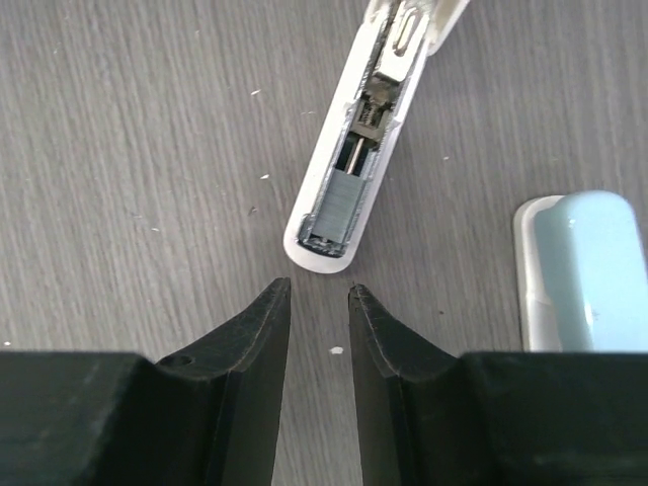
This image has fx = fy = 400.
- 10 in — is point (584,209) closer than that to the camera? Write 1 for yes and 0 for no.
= 1
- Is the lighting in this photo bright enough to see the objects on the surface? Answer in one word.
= Yes
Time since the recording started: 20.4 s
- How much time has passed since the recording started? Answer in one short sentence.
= 20.4 s have passed since the recording started.
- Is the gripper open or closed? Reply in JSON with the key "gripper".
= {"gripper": "open"}
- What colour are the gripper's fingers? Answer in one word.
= Black
